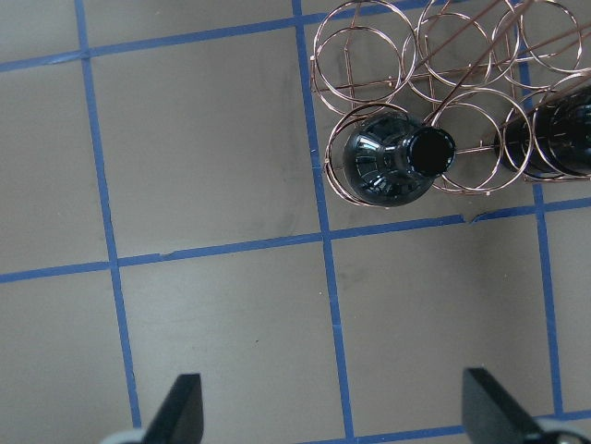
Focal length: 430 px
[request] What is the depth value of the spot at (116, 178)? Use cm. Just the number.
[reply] 48.3
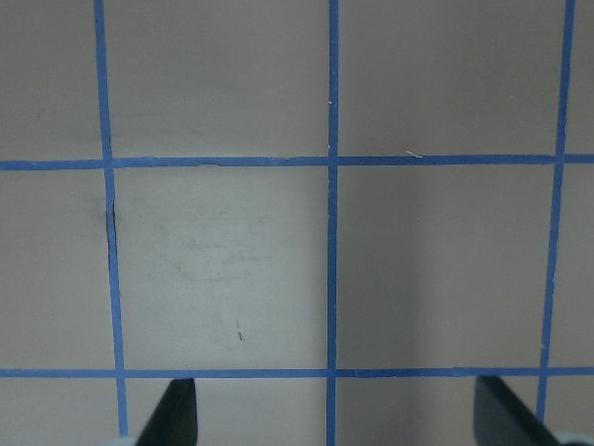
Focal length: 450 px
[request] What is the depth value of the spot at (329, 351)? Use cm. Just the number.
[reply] 51.3
